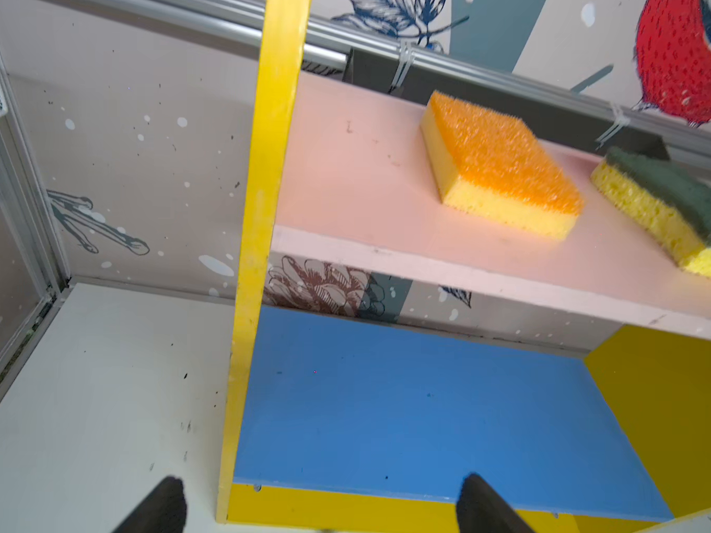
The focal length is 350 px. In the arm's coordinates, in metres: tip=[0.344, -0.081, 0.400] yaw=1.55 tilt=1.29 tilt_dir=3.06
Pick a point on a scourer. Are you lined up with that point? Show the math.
Scourer: at (500, 177)
Spot straight below the gripper: below the image
Offset right in the image ≈ 0.084 m
Offset up in the image ≈ 0.128 m
Image right, in the arm's axes = (cos(yaw), sin(yaw)) = (cos(1.55), sin(1.55)) = (0.021, 1.000)
Image up, in the arm's axes = (-sin(yaw), cos(yaw)) = (-1.000, 0.021)
Move = offset right × image right + offset up × image up = 0.084 × (0.021, 1.000) + 0.128 × (-1.000, 0.021) = (-0.126, 0.087) m
Target = tip + move = (0.344, -0.081) + (-0.126, 0.087) = (0.218, 0.006) m
Length of the move = √((-0.126)² + 0.087²) = 0.153 m
Lined up (within 0.02 m)? 0.153 ≥ 0.02, so no
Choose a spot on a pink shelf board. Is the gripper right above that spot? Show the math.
Pink shelf board: at (364, 214)
Spot straight below the gripper: below the image
Offset right in the image ≈ 0.018 m
Offset up in the image ≈ 0.103 m
Image right, in the arm's axes = (cos(yaw), sin(yaw)) = (cos(1.55), sin(1.55)) = (0.021, 1.000)
Image up, in the arm's axes = (-sin(yaw), cos(yaw)) = (-1.000, 0.021)
Move = offset right × image right + offset up × image up = 0.018 × (0.021, 1.000) + 0.103 × (-1.000, 0.021) = (-0.103, 0.020) m
Target = tip + move = (0.344, -0.081) + (-0.103, 0.020) = (0.241, -0.061) m
Length of the move = √((-0.103)² + 0.020²) = 0.105 m
Lined up (within 0.02 m)? 0.105 ≥ 0.02, so no
